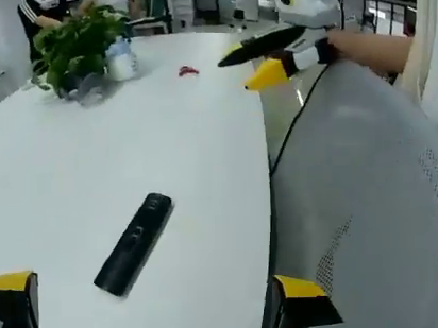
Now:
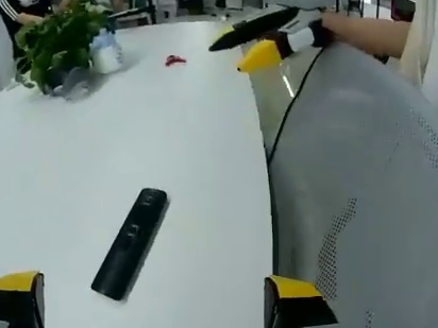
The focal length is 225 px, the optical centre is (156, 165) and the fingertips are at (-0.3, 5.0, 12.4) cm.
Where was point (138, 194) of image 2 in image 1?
[144, 199]
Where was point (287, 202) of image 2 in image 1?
[287, 208]
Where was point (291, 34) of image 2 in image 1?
[297, 53]
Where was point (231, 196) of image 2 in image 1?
[232, 204]
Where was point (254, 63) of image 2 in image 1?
[262, 80]
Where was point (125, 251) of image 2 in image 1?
[129, 251]
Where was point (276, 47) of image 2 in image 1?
[282, 66]
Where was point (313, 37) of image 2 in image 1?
[318, 56]
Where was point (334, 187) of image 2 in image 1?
[334, 202]
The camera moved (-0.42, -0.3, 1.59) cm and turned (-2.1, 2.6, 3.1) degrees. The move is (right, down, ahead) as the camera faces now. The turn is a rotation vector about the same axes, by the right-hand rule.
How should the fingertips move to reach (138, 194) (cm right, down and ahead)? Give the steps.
Same point in image 1: (144, 199)
Lens distortion: small
Without the rotation = (144, 199) rotated by (2.1, -2.6, -3.1) degrees = (135, 192)
Disparity in x = 135 − 138 = -3 px, too small to triangulate
Depth by eye ≈ 30.4 cm
Right of the camera = (x − centre x) × depth / focal length = (138 − 156) × 30.4 / 225 = -2.4 cm
Down from the camera = (y − centre y) × depth / focal length = (194 − 165) × 30.4 / 225 = 3.9 cm
From the fingertips = (right, down, depth) − fingertips = (-2.4, 3.9, 30.4) − (-0.3, 5.0, 12.4) = (-2.1, -1.1, 18.0) cm
Between the fingers? no
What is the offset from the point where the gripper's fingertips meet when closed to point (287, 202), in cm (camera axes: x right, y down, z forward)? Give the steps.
Same point in image 1: (287, 208)
Lens distortion: too large to triangulate
Depth by eye ≈ 27.3 cm
Right of the camera ≈ 18.3 cm
Down from the camera ≈ 5.2 cm
From the fingertips = (right, down, depth) − fingertips = (18.3, 5.2, 27.3) − (-0.3, 5.0, 12.4) = (18.6, 0.2, 14.9) cm
Between the fingers? no
